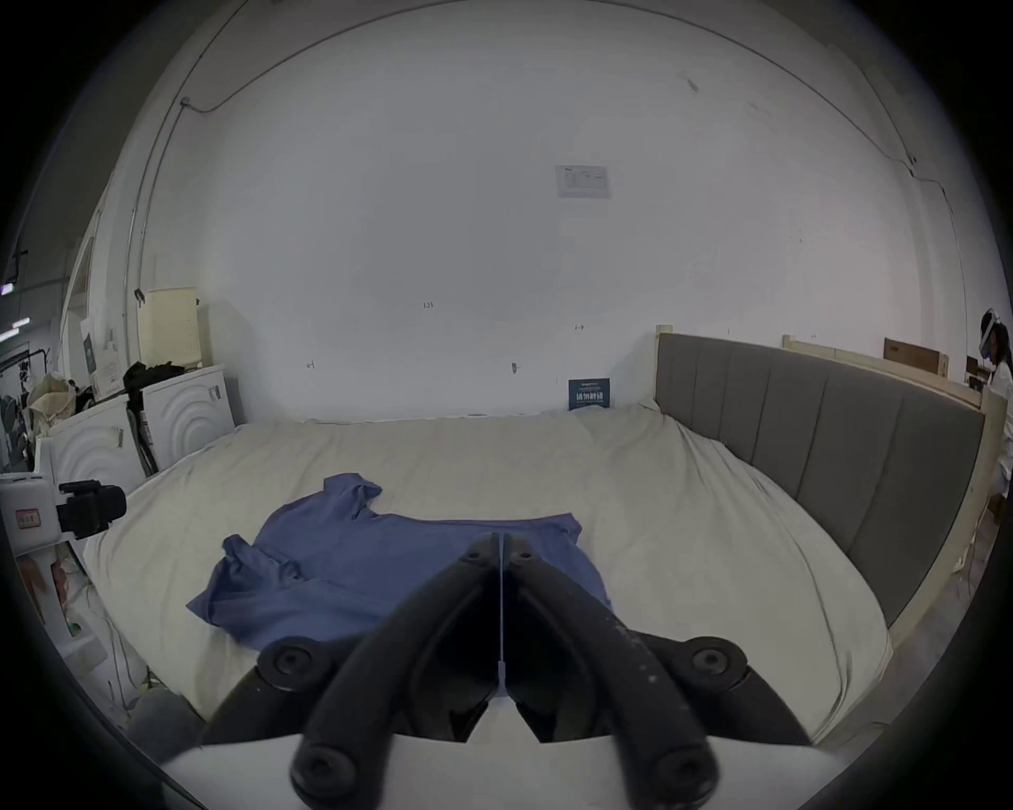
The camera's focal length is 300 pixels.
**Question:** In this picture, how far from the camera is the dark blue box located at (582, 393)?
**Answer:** About 122.5 centimeters

